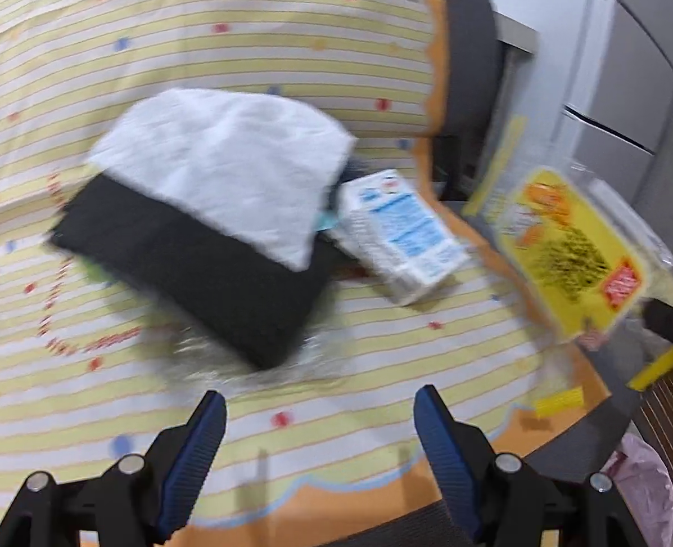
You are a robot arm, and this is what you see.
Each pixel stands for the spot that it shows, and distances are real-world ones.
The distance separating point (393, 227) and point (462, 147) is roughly 276mm.
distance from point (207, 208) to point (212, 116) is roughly 77mm
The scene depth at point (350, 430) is 179mm.
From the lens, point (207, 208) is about 188mm away.
